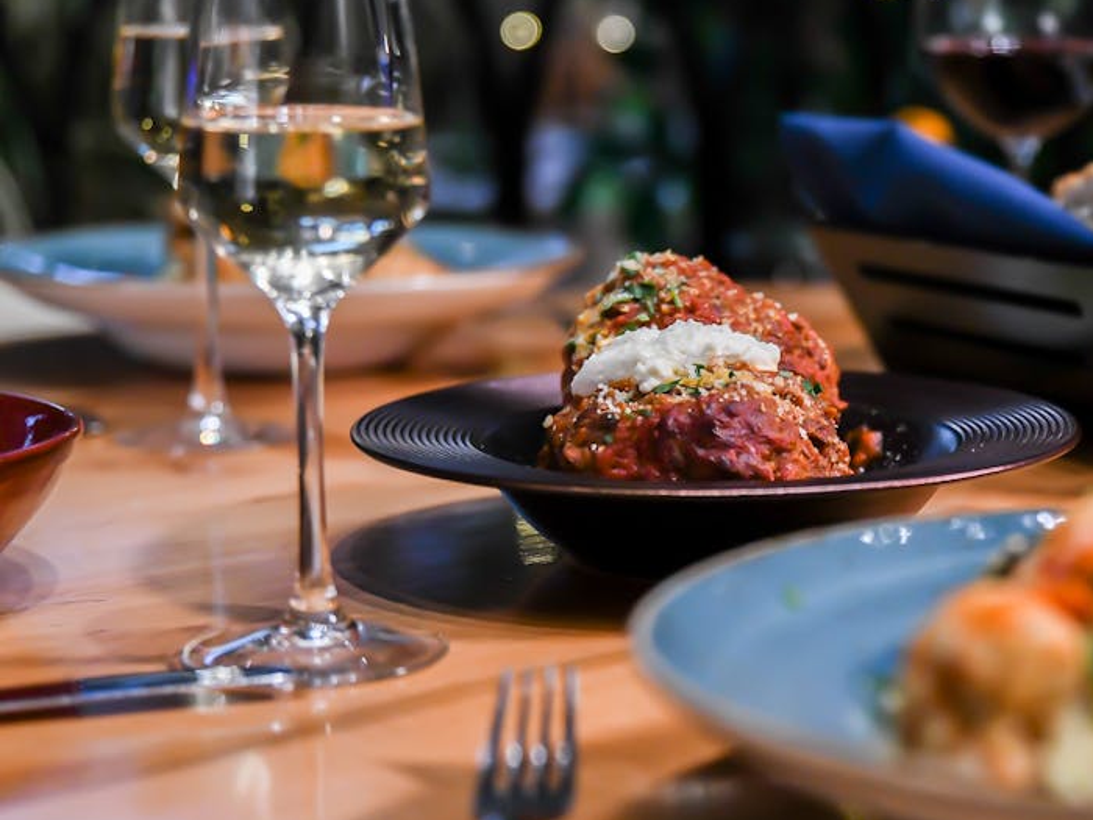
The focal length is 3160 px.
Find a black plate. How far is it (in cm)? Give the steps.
Position in the image: (719, 506)
Opposite edges: (364, 450), (1078, 439)
Size in the image = sqrt((1078 - 364)^2 + (450 - 439)^2) = 714 px
Physical size: about 21.6 cm
Depth = focal length * physical size / size in the image = 3160 * 21.6 / 714 = 95.6 cm
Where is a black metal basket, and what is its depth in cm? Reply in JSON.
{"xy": [1039, 328], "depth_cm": 115.3}
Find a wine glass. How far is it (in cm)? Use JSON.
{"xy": [308, 160], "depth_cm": 88.2}
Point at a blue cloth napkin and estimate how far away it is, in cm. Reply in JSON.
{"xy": [957, 197], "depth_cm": 117.1}
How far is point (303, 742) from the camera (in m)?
0.84
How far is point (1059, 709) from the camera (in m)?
0.71
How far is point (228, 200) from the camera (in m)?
0.88
